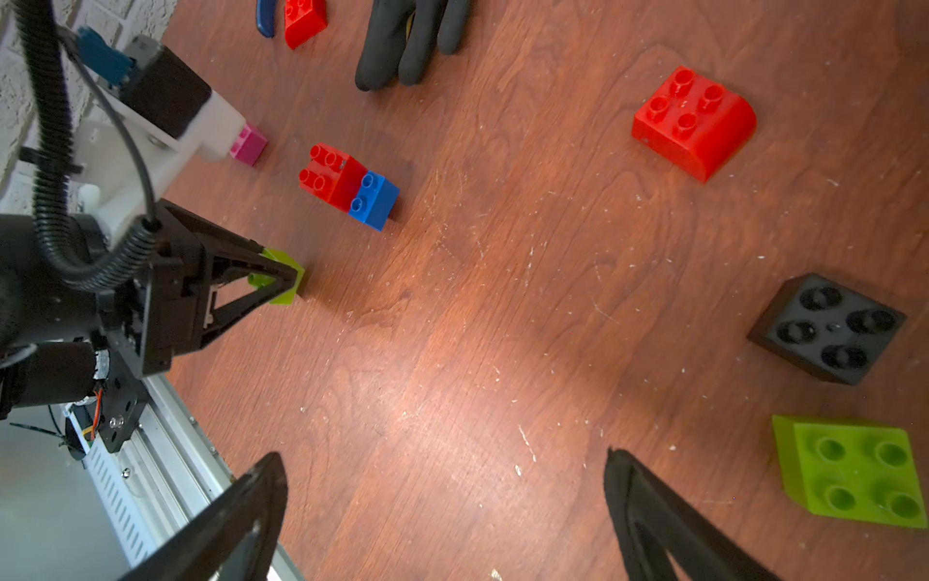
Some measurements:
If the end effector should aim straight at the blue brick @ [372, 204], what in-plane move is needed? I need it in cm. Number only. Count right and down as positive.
(-5.1, -3.7)

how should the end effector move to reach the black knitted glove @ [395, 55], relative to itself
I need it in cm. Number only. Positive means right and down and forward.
(-4.4, -12.4, 23.8)

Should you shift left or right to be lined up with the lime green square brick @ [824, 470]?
right

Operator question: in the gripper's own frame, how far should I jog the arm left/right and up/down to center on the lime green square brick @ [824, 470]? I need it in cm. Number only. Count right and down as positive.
(14.5, 2.9)

